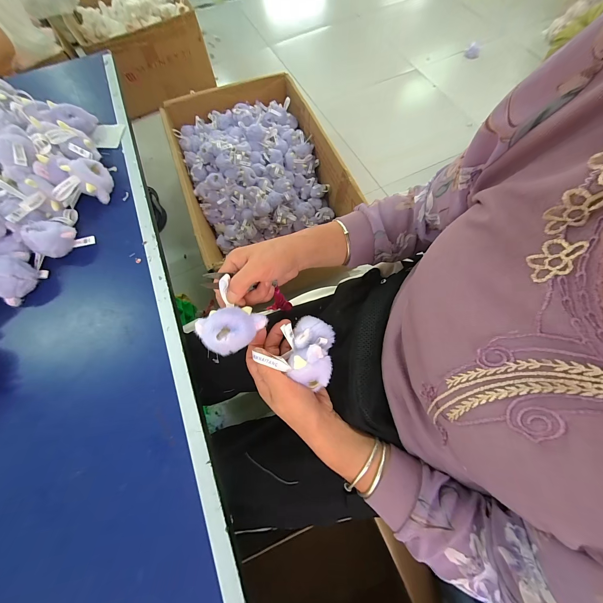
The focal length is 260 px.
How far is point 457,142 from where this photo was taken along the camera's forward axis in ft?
3.643

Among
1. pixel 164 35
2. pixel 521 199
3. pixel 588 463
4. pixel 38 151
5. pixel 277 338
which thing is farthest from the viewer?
pixel 164 35

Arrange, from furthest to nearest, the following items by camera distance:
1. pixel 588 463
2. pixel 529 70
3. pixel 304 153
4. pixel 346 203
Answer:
pixel 529 70, pixel 304 153, pixel 346 203, pixel 588 463

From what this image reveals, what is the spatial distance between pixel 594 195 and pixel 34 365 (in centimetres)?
57.3

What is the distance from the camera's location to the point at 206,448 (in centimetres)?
29.0

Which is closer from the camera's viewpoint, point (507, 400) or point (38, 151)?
point (507, 400)

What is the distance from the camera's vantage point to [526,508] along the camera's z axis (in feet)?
0.595

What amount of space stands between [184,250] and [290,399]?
3.007ft

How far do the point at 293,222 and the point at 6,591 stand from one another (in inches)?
35.94

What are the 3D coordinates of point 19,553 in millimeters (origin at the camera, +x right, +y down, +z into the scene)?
(-286, 256, 260)

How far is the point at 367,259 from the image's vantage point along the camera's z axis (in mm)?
394

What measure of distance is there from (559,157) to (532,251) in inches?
2.55

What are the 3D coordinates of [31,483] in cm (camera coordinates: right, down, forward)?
(-30.1, 20.3, 28.6)

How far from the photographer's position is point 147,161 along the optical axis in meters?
1.189

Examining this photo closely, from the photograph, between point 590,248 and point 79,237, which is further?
point 79,237

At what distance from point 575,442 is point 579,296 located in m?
0.089

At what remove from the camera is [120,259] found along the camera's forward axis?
15.07 inches

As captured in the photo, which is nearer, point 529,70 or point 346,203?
point 346,203

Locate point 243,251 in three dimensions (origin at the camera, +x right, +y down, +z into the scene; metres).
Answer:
(-0.072, -0.063, 0.319)

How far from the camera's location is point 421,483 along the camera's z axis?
0.275 metres

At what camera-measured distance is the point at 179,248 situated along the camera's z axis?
1023mm

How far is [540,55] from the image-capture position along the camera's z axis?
134.5cm

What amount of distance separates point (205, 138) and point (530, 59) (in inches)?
68.77
